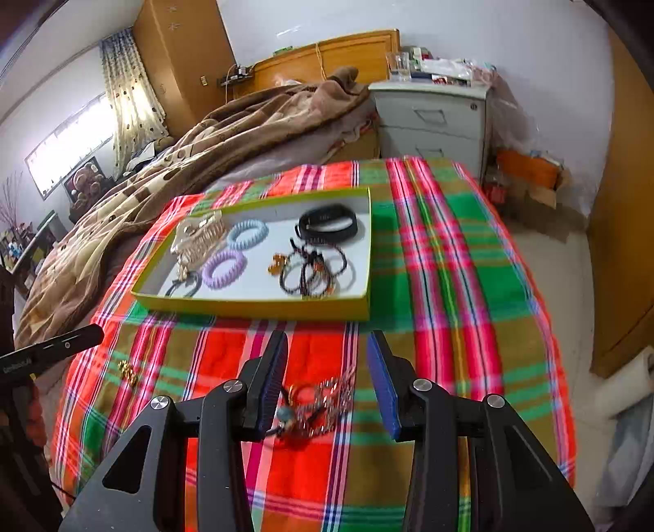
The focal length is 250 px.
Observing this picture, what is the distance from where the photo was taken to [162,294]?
274 mm

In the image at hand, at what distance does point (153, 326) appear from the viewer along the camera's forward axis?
23.7 centimetres

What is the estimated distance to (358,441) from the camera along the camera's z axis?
0.136 metres

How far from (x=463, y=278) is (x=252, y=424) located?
7.91 inches

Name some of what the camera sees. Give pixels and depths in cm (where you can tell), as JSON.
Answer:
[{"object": "grey drawer cabinet", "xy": [433, 119], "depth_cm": 65.3}, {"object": "black band", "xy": [329, 223]}, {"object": "brown blanket", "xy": [213, 135], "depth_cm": 94.7}, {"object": "plaid cloth", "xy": [450, 266], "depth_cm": 21.0}, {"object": "shallow yellow-green box", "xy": [253, 305], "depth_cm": 19.6}]

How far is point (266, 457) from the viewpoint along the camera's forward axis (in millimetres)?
138

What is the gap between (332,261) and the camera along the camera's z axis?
246 millimetres

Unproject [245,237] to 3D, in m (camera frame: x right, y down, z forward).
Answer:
(-0.102, -0.047, 0.308)

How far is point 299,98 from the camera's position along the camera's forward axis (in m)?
0.915

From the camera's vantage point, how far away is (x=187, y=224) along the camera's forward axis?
0.299m

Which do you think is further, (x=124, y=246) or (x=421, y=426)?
(x=124, y=246)

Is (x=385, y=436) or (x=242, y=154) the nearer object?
(x=385, y=436)

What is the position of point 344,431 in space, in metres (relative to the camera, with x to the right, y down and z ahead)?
(0.013, 0.104, 0.143)

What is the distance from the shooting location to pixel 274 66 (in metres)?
1.237

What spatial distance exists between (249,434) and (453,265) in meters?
0.210

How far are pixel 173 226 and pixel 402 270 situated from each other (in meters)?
0.383

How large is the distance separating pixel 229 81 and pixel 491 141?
1.857 m
